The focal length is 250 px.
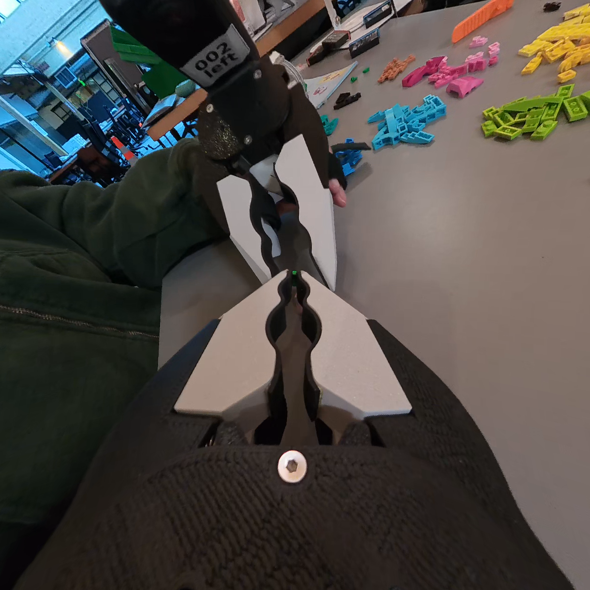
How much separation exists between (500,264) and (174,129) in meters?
1.318

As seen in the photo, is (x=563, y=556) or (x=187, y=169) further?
(x=187, y=169)

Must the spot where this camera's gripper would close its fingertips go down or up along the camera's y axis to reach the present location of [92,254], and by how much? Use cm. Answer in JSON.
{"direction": "up", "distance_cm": 3.7}

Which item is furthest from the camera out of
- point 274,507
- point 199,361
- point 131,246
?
point 131,246

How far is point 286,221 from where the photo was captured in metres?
0.274

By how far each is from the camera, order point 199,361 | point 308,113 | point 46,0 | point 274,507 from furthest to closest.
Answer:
point 46,0 > point 308,113 > point 199,361 > point 274,507

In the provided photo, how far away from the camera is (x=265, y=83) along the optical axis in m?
0.163

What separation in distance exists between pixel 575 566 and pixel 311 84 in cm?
65.8

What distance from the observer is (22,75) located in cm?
479.5

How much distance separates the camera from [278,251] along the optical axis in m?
0.223

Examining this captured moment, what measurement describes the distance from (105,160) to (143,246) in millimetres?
4773

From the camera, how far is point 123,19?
0.347 ft

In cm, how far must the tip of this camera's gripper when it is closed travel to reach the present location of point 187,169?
21.1

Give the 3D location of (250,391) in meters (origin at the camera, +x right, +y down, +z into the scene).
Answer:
(-0.012, 0.027, 0.069)

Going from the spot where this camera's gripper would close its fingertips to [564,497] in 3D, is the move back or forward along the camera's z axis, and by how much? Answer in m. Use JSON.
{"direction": "back", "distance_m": 0.063}

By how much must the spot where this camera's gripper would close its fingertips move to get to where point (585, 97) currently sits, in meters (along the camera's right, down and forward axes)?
(0.202, -0.123, 0.018)

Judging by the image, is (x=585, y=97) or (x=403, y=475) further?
(x=585, y=97)

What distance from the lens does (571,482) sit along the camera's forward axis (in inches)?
3.60

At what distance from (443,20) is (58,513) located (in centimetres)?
71.6

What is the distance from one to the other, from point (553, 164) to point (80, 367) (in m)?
0.397

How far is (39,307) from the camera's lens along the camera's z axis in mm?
222

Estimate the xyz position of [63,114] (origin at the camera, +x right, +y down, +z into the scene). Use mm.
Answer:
(-4619, -3595, 4938)

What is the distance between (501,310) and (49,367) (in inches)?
12.84

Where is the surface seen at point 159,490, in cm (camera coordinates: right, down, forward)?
(-2.6, 3.7, 4.7)

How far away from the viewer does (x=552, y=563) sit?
42 millimetres

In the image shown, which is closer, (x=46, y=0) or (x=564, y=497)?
(x=564, y=497)

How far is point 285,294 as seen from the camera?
12.1 cm
